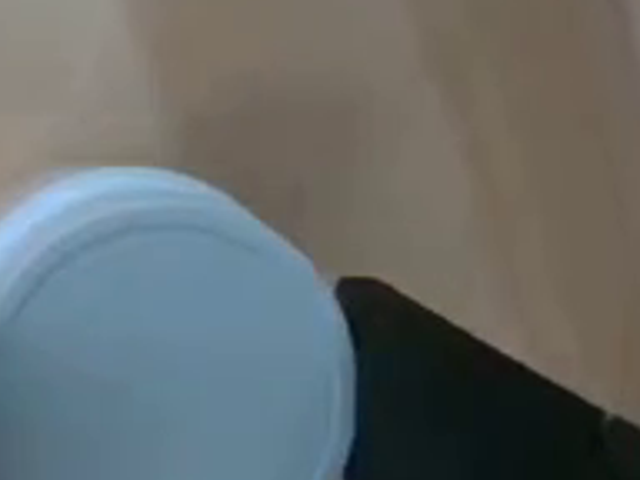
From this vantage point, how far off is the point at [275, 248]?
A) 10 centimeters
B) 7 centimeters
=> A)
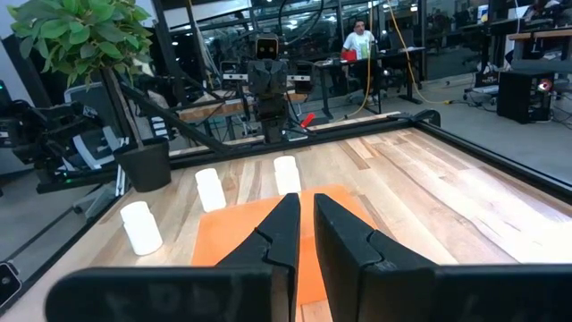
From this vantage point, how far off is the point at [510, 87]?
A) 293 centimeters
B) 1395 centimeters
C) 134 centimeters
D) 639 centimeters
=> A)
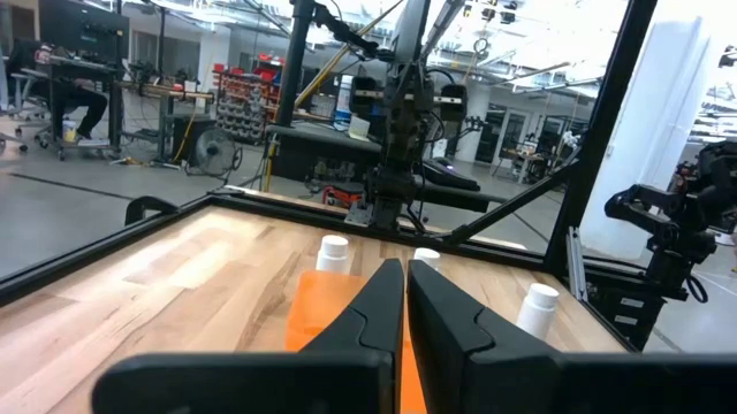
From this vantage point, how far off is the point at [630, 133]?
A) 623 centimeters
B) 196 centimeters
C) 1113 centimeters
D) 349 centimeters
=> D)
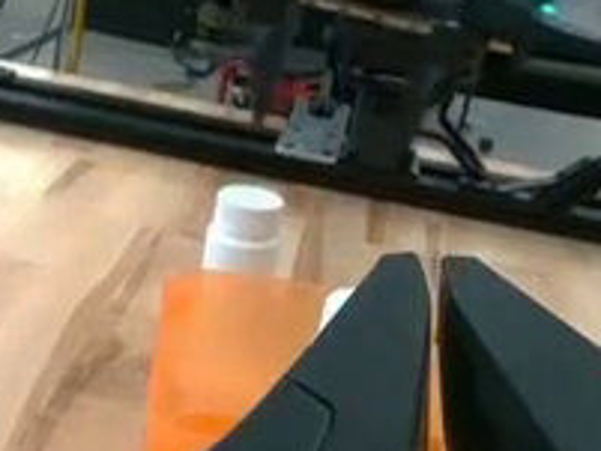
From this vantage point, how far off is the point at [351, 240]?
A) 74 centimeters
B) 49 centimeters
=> A)
